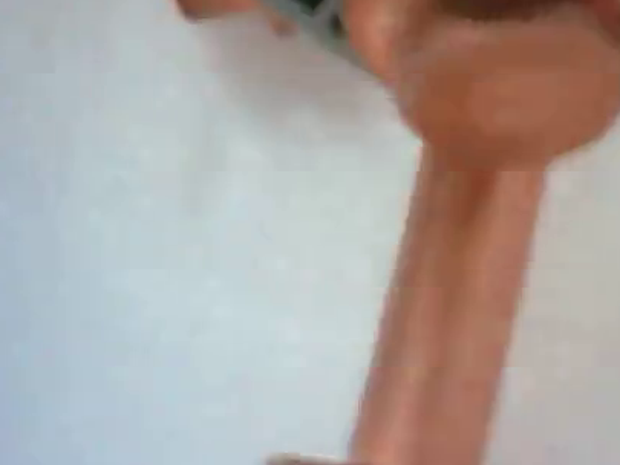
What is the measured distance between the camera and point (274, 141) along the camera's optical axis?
0.142 m

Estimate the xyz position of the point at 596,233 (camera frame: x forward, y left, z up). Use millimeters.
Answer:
(144, -61, 0)

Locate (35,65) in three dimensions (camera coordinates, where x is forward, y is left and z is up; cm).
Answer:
(13.9, 5.4, 3.3)

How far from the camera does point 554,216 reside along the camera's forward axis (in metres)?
0.143

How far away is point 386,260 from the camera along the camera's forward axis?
149mm

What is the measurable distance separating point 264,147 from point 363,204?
0.94 inches

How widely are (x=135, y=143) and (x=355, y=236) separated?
5.0 centimetres

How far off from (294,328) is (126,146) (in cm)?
5.3

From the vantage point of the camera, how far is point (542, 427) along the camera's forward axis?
0.528ft

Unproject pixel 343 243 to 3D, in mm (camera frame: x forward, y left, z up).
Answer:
(149, -7, -2)

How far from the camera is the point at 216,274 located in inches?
6.00

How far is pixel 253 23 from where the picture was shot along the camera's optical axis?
13.4 cm

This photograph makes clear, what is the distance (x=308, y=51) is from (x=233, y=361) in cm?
7.2

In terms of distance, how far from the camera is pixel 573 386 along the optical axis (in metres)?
0.157

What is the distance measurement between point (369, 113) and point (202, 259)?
0.157ft

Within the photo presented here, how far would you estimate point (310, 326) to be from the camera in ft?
0.510

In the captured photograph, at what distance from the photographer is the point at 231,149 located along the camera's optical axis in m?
0.143
